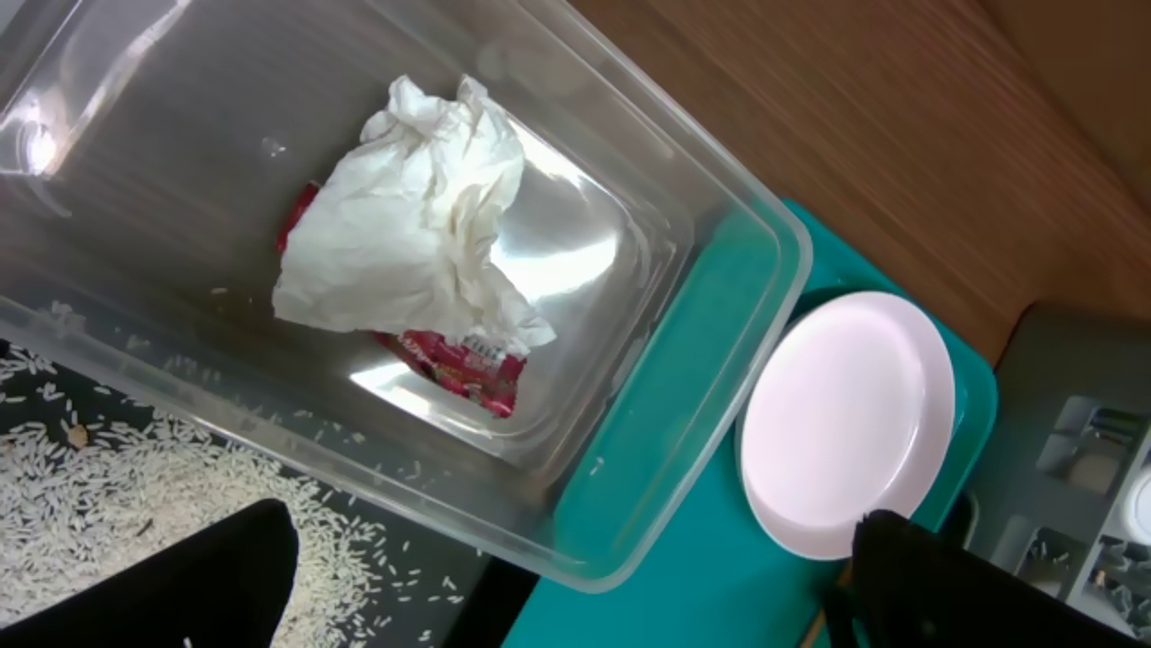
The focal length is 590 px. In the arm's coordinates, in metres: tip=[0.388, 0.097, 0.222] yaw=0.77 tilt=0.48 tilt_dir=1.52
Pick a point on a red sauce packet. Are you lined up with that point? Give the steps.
Red sauce packet: at (457, 360)
Going straight down, the gripper lands at: (433, 346)
Gap right in the image ~ 0.011 m
Gap up in the image ~ -0.008 m
Image right, in the arm's axes = (cos(yaw), sin(yaw)) = (cos(0.77), sin(0.77)) = (0.718, 0.696)
Image up, in the arm's axes = (-sin(yaw), cos(yaw)) = (-0.696, 0.718)
Move = gap right * image right + gap up * image up = 0.011 * (0.718, 0.696) + (-0.008) * (-0.696, 0.718) = (0.013, 0.002) m
Target = tip + move = (0.388, 0.097) + (0.013, 0.002) = (0.401, 0.099) m
Length of the move = sqrt(0.013**2 + 0.002**2) = 0.013 m
Lined up (within 0.02 m)? 0.013 < 0.02, so yes
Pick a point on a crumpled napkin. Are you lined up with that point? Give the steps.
Crumpled napkin: at (423, 206)
Going straight down, the gripper lands at: (433, 346)
Gap right in the image ~ -0.003 m
Gap up in the image ~ 0.063 m
Image right, in the arm's axes = (cos(yaw), sin(yaw)) = (cos(0.77), sin(0.77)) = (0.718, 0.696)
Image up, in the arm's axes = (-sin(yaw), cos(yaw)) = (-0.696, 0.718)
Move = gap right * image right + gap up * image up = -0.003 * (0.718, 0.696) + 0.063 * (-0.696, 0.718) = (-0.046, 0.043) m
Target = tip + move = (0.388, 0.097) + (-0.046, 0.043) = (0.342, 0.140) m
Length of the move = sqrt((-0.046)**2 + 0.043**2) = 0.063 m
Lined up (within 0.02 m)? 0.063 >= 0.02, so no
